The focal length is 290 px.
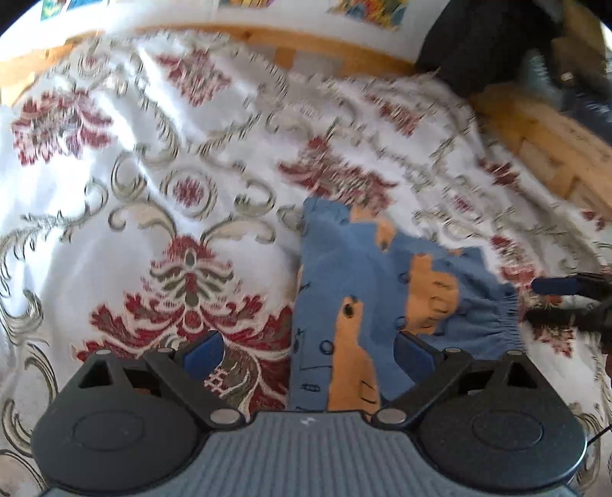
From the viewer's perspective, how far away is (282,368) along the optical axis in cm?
16.7

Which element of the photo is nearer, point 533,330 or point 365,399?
point 365,399

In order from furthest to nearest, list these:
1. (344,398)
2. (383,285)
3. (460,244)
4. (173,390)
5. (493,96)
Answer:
(493,96)
(460,244)
(383,285)
(344,398)
(173,390)

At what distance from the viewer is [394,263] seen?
204 mm

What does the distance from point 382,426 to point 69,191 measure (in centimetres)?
28.7

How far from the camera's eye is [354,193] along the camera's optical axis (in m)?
0.331

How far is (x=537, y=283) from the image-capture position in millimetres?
220

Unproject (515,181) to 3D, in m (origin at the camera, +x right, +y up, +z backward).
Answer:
(0.359, 0.148, -0.383)

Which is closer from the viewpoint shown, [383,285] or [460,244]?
[383,285]

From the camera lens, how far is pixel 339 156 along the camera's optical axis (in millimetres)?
419

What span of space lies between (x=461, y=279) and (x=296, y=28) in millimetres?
746

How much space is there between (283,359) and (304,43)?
0.727 metres

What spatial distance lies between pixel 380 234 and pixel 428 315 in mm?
72

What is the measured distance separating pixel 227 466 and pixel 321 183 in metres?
0.332

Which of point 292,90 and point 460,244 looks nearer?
point 460,244

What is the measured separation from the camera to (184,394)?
0.067 metres

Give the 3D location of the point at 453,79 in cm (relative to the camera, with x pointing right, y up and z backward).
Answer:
(31.5, 40.5, -46.0)

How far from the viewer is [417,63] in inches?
23.50

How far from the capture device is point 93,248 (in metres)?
0.182

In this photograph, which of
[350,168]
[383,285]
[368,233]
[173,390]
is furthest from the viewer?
[350,168]

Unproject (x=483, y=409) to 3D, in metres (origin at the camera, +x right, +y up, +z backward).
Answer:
(0.043, -0.036, -0.054)

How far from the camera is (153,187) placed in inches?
9.59

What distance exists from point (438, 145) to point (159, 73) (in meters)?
0.502
